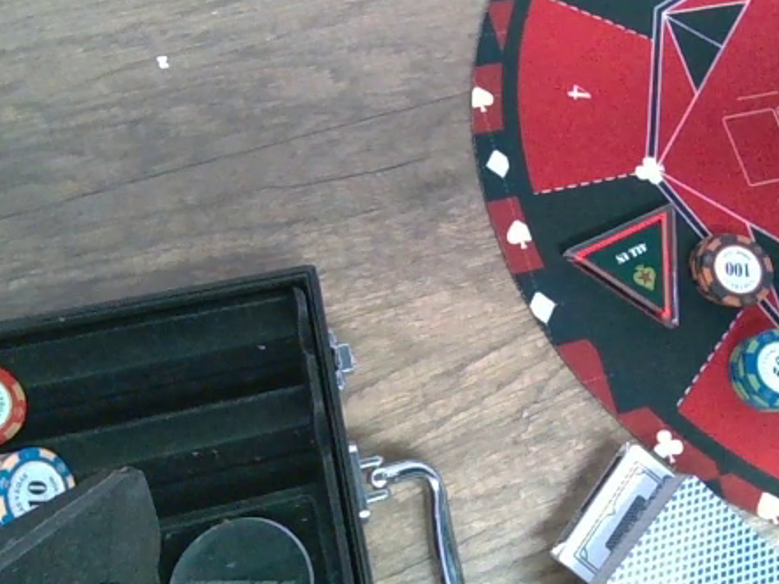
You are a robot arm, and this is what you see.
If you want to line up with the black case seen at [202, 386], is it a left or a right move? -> Left
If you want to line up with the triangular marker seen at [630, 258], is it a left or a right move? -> Right
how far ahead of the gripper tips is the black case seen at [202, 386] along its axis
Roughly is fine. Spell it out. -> Twenty centimetres
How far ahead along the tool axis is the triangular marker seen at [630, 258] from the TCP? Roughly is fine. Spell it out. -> Twenty-seven centimetres
